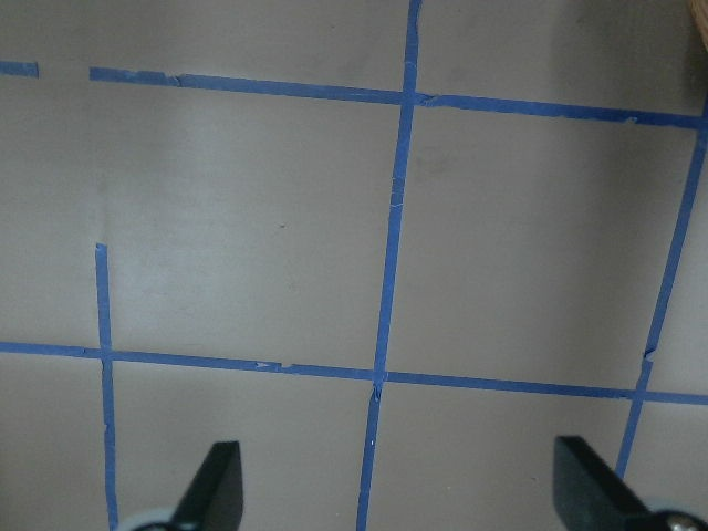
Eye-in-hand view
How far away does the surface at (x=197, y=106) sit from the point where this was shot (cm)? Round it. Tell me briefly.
Depth: 40 cm.
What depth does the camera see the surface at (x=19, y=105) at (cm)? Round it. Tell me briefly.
It's about 41 cm away.
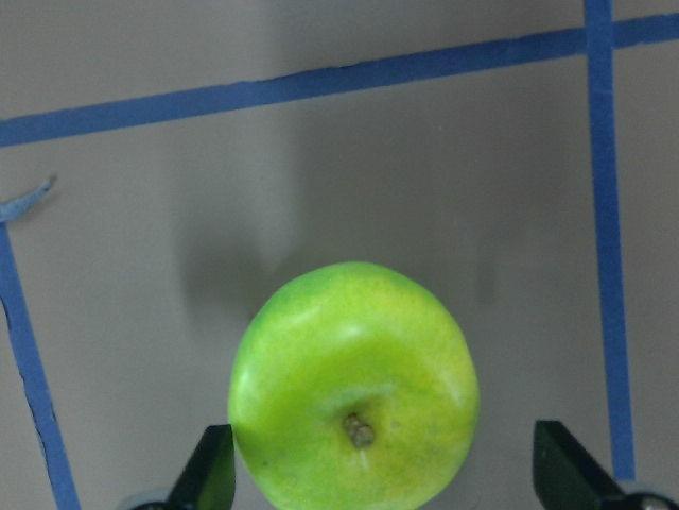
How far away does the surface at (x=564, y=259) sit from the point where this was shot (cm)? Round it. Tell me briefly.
Depth: 20 cm.
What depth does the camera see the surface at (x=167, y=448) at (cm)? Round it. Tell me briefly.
It's about 21 cm away.
